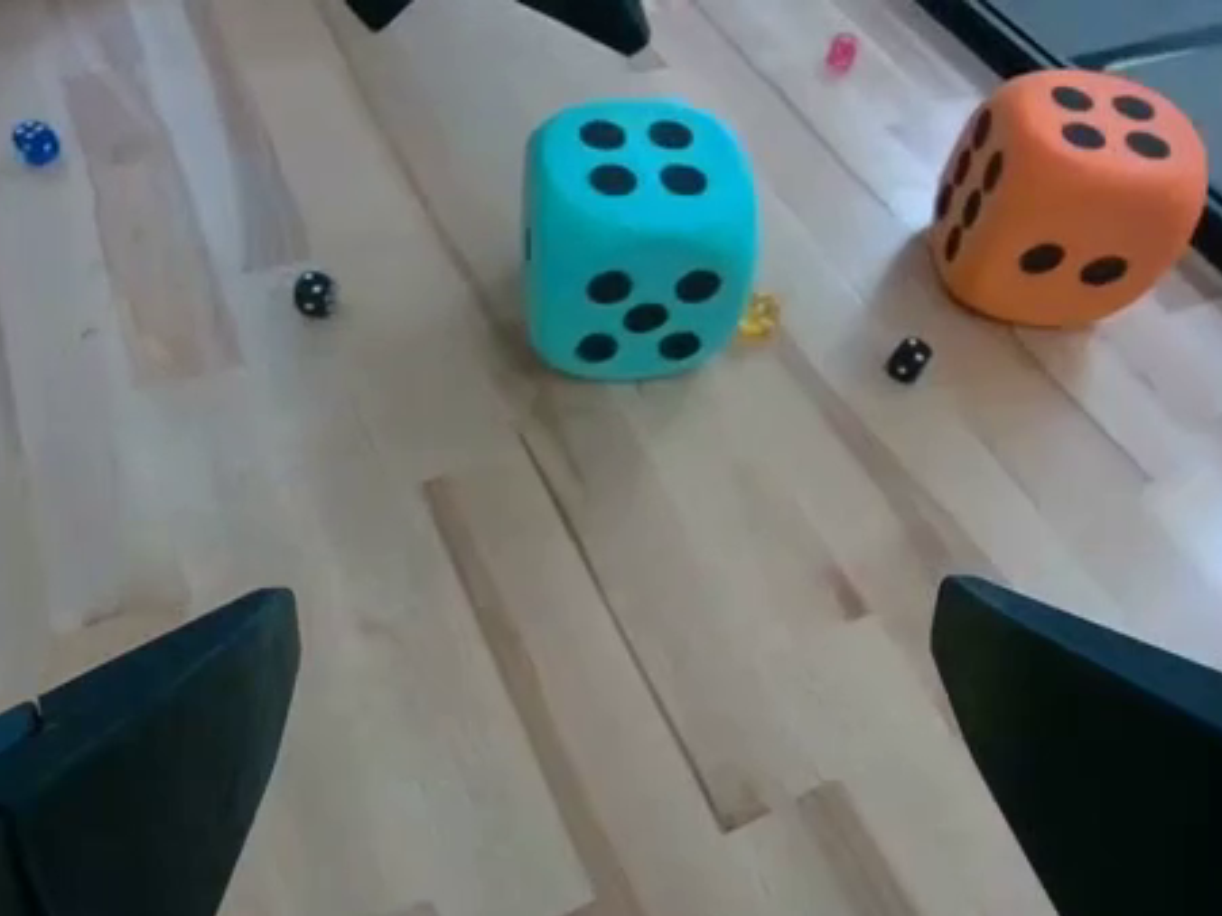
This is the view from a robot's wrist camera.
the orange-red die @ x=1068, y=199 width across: 0.101 m
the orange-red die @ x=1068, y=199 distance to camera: 0.342 m
